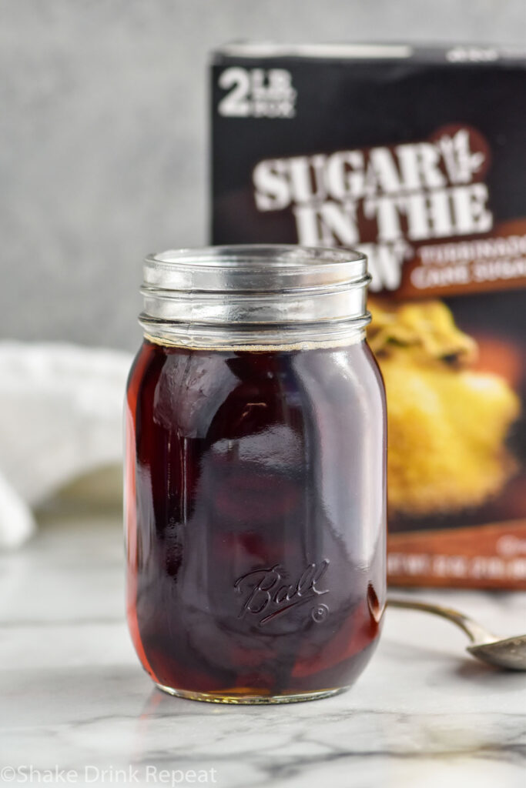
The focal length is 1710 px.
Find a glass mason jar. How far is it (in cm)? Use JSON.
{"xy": [254, 475], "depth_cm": 48.0}
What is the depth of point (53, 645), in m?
0.561
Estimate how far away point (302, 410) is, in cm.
48.0
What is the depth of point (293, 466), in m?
0.482
